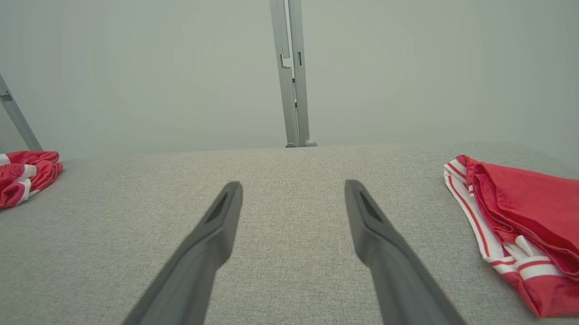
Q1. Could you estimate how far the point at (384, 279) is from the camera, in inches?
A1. approx. 2.8 inches

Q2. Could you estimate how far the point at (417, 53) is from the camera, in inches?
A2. approx. 27.0 inches

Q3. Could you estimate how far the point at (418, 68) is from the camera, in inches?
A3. approx. 27.6 inches

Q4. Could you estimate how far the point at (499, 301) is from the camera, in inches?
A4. approx. 7.8 inches

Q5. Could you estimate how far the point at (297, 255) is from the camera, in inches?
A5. approx. 9.9 inches

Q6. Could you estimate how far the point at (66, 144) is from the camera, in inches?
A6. approx. 36.6 inches

